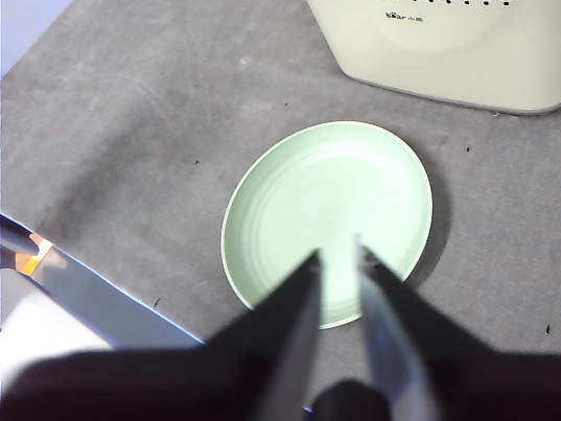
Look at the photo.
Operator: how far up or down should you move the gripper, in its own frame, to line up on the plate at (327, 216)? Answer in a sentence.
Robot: The gripper should go 12.6 centimeters down.
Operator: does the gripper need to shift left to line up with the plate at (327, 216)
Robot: Yep.
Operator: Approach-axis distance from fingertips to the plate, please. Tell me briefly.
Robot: 27.3 centimeters along the approach axis.
